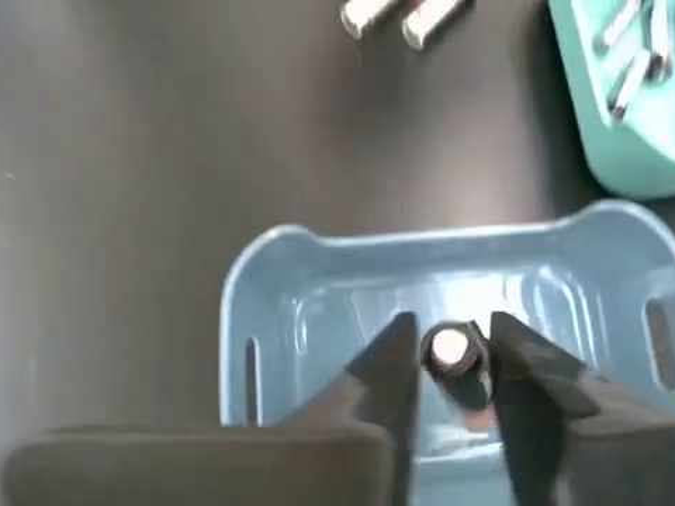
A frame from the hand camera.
Input: How far does the silver battery at column 418, row 21 sit to either side of the jaws, in mm?
Output: The sideways correction needed to align the end effector with the silver battery at column 418, row 21 is 3 millimetres to the left.
Input: camera image wise should i go up or down to be aiming at the silver battery at column 418, row 21
Output: To be aimed dead at the silver battery at column 418, row 21, I should move in my camera view up.
Input: Is the blue tray at column 571, row 273 left or right of the robot hand?
Output: Measured against the claw, the blue tray at column 571, row 273 lies right.
